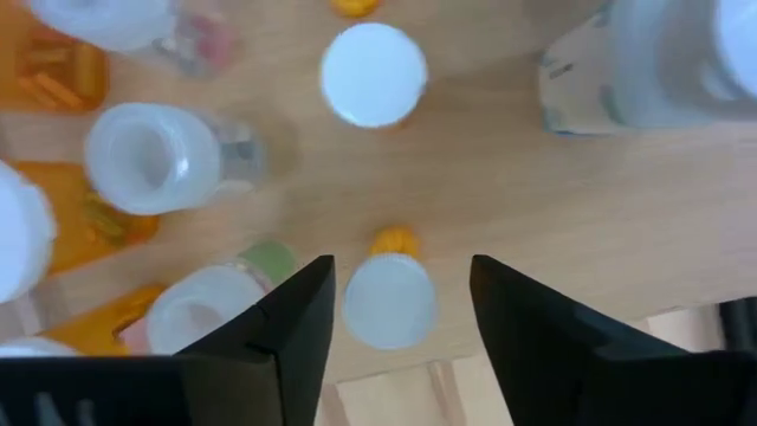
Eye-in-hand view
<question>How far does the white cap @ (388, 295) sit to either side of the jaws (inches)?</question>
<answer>It comes to 0.3 inches left.</answer>
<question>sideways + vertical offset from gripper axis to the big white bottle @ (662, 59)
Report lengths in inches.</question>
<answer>2.2 inches right and 2.3 inches up, then it's aligned.</answer>
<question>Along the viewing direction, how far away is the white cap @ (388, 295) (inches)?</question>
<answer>It's about 3.8 inches away.</answer>
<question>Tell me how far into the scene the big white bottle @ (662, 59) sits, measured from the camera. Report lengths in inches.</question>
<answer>It's about 3.4 inches away.</answer>
